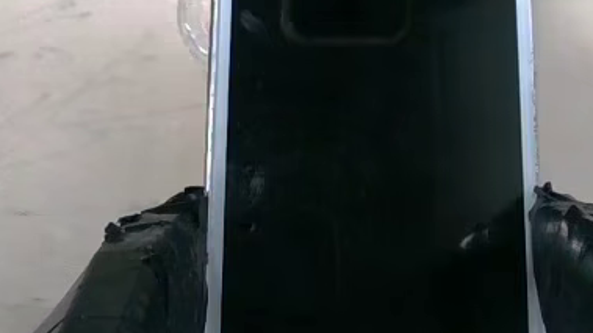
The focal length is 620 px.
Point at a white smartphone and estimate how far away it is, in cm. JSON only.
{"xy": [374, 319], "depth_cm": 9.6}
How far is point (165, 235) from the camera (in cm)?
8.2
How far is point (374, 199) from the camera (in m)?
0.100
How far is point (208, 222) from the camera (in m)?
0.098
